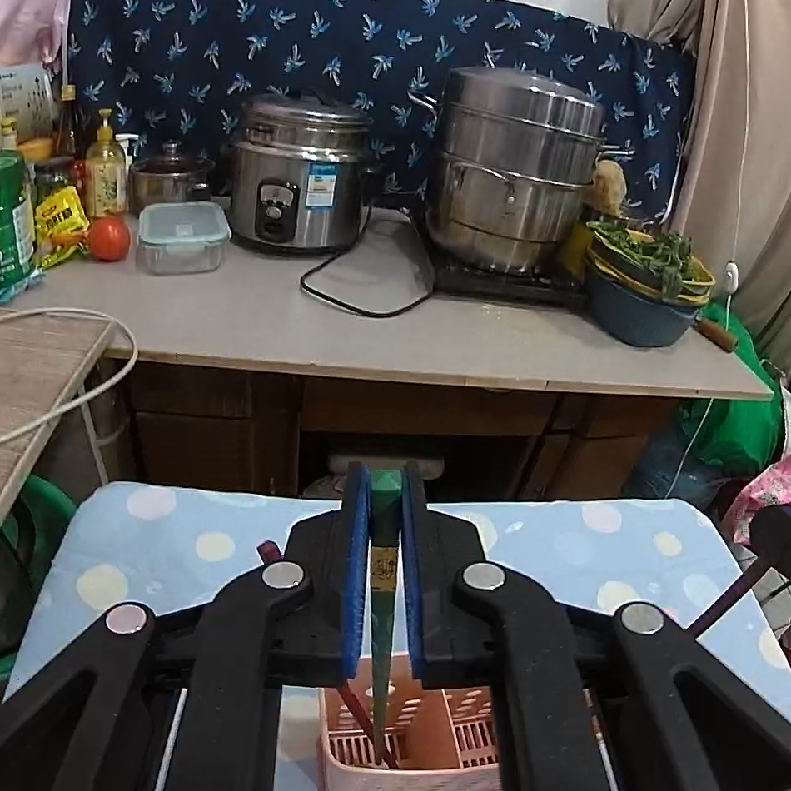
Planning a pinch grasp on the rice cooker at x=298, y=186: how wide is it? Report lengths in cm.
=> 22.8 centimeters or so.
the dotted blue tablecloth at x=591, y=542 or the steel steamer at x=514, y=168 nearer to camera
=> The dotted blue tablecloth sits closer.
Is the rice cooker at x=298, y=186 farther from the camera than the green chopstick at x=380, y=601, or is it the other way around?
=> The rice cooker is the more distant one.
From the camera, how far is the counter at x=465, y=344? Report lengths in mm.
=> Around 701 millimeters.
